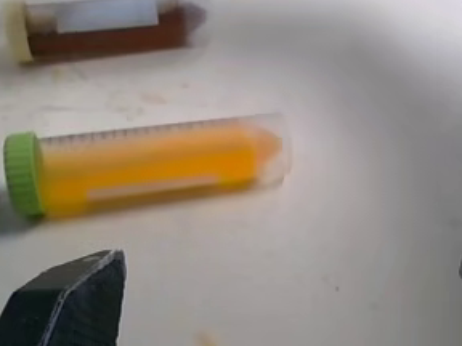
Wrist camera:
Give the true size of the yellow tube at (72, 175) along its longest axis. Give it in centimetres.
I'd put the yellow tube at (72, 175) at 12.0 centimetres.
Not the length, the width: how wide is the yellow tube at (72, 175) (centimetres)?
About 3.1 centimetres across.
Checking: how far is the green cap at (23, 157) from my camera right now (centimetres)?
I'd estimate 24.7 centimetres.
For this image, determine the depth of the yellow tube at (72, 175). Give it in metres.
That's 0.254 metres.
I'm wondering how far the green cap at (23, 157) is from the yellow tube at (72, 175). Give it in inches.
It comes to 0.8 inches.
